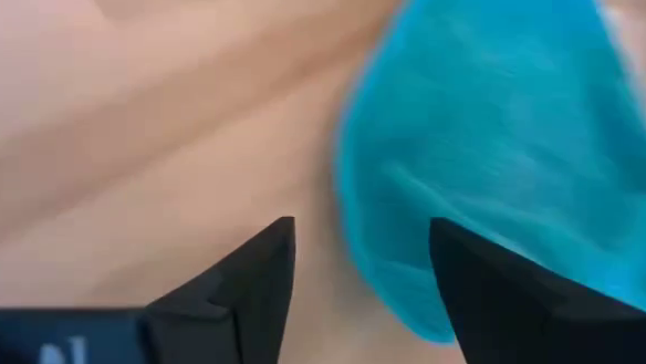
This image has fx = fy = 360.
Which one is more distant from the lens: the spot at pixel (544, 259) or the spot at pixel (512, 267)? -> The spot at pixel (544, 259).
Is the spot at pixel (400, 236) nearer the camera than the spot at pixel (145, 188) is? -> No.
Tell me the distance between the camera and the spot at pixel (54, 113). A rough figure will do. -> ~4 inches.
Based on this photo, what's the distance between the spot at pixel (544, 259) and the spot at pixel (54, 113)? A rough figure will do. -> ~8 inches.
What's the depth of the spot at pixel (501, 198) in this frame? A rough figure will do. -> ~6 inches.
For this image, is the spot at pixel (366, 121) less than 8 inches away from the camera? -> Yes.
